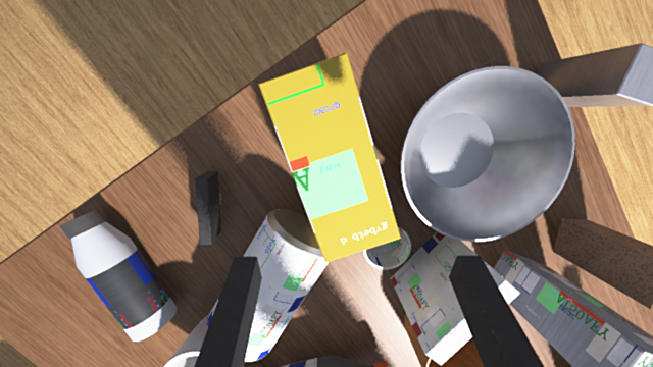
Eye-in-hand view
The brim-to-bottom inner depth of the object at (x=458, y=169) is 5.0 centimeters.
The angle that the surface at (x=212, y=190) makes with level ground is 89°.
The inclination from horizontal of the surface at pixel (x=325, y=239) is 0°.
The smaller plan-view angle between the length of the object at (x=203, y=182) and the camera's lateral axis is 88°.
